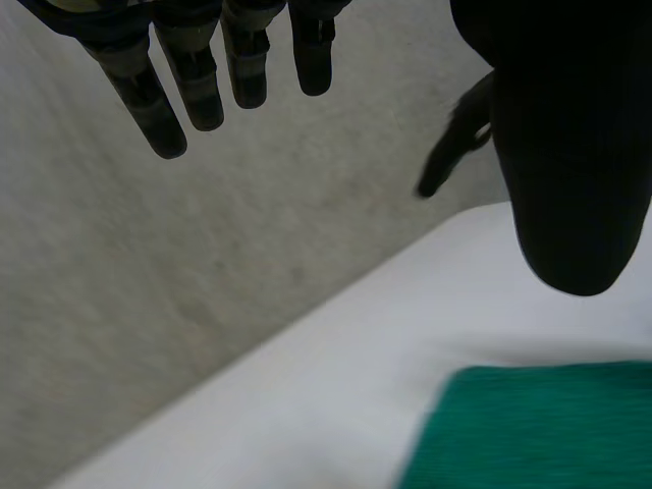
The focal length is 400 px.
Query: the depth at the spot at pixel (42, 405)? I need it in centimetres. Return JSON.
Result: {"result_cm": 51.6}
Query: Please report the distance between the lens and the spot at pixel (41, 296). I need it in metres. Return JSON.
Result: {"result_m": 0.521}
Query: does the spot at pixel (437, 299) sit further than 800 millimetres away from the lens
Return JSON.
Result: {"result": false}
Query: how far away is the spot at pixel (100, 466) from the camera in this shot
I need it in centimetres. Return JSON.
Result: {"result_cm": 51.1}
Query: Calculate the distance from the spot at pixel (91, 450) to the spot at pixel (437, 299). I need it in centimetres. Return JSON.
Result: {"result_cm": 51.1}
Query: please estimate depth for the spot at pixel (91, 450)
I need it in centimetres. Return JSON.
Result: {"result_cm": 54.0}
